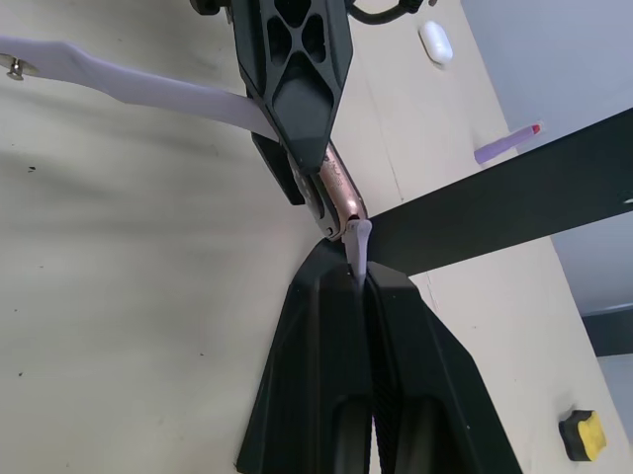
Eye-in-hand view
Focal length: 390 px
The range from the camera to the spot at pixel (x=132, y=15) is 20 centimetres.
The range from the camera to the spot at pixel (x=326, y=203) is 11 centimetres.
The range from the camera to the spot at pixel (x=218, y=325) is 18 centimetres.
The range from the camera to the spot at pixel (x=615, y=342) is 69 centimetres.
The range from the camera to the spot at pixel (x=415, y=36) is 51 centimetres.
